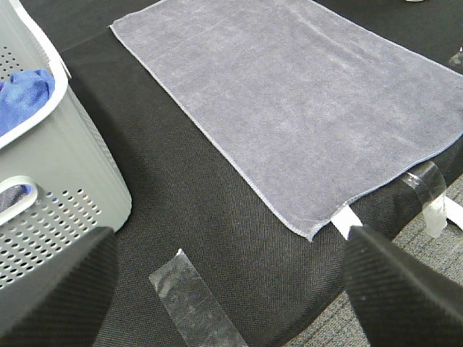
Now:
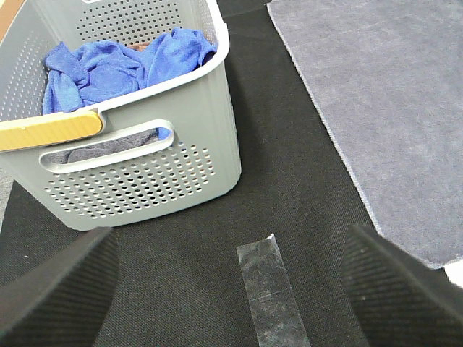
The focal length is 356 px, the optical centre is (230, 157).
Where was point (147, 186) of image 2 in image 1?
[27, 252]
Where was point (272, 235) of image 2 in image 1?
[180, 250]
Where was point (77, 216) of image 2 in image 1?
out of view
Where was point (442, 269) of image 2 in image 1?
[330, 223]
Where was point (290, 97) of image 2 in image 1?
[159, 111]
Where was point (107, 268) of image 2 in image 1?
on the gripper
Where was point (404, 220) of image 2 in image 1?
[290, 192]
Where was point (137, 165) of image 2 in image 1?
[6, 234]
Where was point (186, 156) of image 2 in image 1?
[60, 205]
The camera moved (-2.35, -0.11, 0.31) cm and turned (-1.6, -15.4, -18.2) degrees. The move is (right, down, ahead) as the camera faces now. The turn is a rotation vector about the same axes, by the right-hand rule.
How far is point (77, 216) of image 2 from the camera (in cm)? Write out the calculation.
Match in image 1: out of view, so can't triangulate
Depth by eye ≈ 39.6 cm
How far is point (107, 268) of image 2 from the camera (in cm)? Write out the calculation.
Match in image 1: it moves with the camera, so can't triangulate
Depth by eye ≈ 11.0 cm
